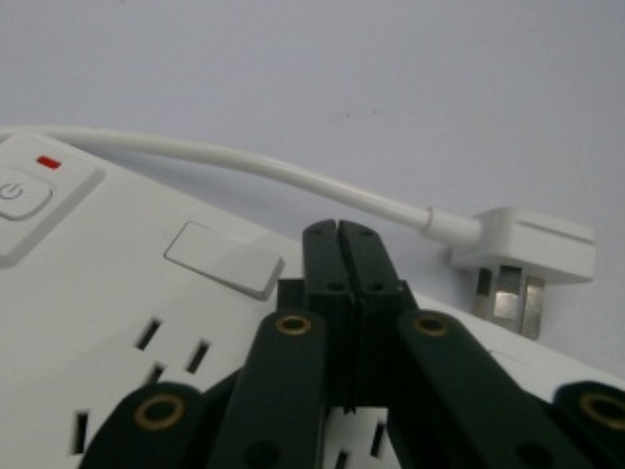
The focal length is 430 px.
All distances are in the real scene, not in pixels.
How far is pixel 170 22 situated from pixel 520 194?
0.197m

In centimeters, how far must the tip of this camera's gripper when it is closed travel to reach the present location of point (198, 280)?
3.5

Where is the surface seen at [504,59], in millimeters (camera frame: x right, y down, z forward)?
(123, -112, 275)

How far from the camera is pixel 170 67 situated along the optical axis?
0.655 ft

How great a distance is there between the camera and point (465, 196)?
0.613ft

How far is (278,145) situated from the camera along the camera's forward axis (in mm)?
181

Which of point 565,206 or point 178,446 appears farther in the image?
point 565,206

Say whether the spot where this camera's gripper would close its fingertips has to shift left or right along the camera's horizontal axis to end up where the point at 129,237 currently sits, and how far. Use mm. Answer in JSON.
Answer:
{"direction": "left", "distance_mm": 53}

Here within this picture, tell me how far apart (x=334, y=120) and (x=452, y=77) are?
3.63 inches

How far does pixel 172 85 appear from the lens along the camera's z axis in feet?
0.629

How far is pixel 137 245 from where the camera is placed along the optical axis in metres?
0.110

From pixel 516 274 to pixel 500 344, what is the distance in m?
0.031

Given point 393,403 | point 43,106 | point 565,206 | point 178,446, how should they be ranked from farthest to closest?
point 565,206 > point 43,106 > point 393,403 > point 178,446

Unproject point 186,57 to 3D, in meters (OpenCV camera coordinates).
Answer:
(-0.062, -0.087, 0.206)

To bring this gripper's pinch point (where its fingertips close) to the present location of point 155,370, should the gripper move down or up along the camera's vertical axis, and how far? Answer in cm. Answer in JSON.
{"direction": "down", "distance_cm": 2.3}

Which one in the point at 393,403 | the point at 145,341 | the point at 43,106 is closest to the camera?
the point at 393,403

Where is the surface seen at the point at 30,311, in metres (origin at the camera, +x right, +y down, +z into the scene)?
(-0.064, 0.018, 0.093)

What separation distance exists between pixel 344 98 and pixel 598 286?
0.137 m

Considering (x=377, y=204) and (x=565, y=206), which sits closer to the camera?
(x=377, y=204)

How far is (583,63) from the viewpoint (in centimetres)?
29.6

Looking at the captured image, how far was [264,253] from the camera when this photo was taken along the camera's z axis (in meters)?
0.114

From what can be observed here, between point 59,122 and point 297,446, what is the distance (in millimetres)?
167

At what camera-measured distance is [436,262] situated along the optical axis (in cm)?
16.0

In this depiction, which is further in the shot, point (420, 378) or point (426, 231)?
point (426, 231)

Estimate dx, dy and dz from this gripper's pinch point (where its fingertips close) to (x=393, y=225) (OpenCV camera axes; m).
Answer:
(0.027, -0.011, 0.053)

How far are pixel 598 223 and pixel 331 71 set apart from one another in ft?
0.482

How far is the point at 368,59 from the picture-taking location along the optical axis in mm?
241
